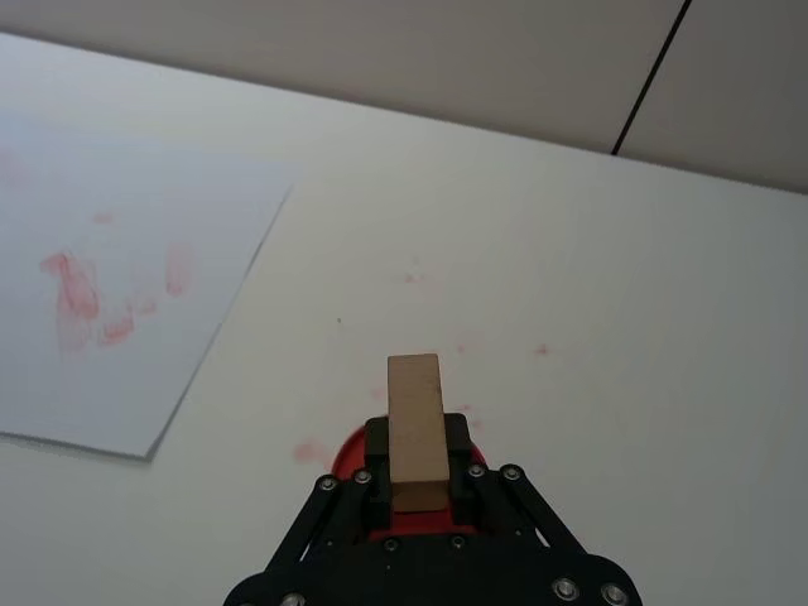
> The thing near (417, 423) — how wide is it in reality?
1.7 centimeters.
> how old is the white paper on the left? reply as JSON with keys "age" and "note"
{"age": null, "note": "can't tell the paper's age from a photo"}
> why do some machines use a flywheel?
A flywheel stores rotational energy and smooths out changes in speed.
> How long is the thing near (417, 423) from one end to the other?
4.9 centimeters.
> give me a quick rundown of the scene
A black gripper is over a white surface, with a tan wooden block between its jaws and something round and red beneath. White paper with reddish smudges lies on the left, and there are more faint red marks on the surface. A plain pale wall or panel with a dark line runs along the back.
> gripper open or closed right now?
It's closed on a wooden block.
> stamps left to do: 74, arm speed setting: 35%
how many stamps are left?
74 stamps
